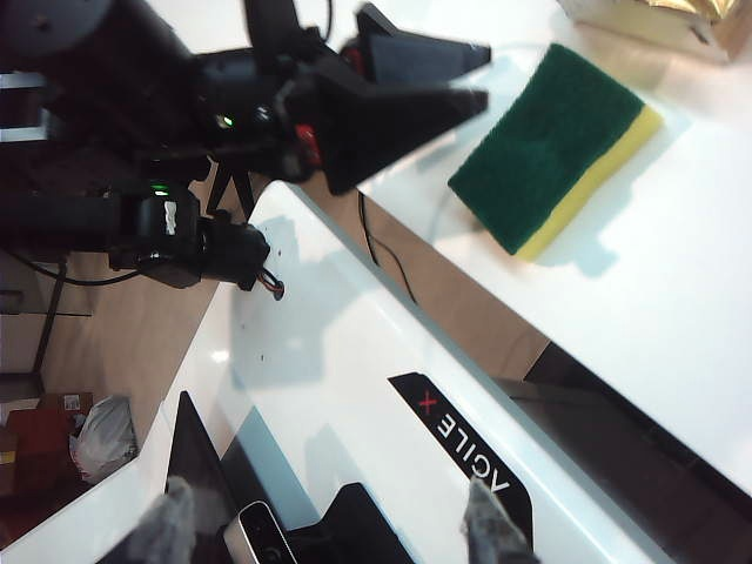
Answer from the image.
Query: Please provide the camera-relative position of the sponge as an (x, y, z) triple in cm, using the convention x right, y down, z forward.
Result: [10.3, -8.3, 28.5]
